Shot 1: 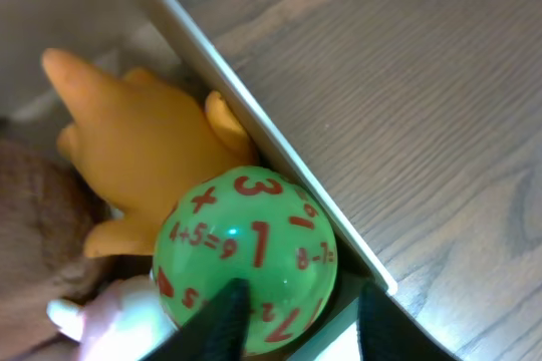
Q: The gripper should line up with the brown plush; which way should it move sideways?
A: left
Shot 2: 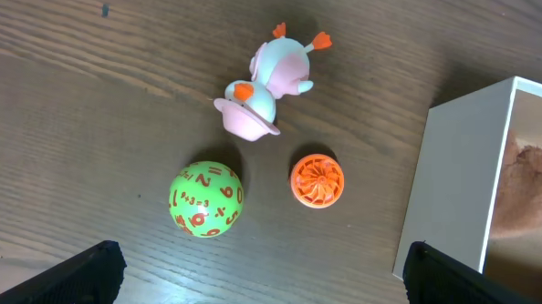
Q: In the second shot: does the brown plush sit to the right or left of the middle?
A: right
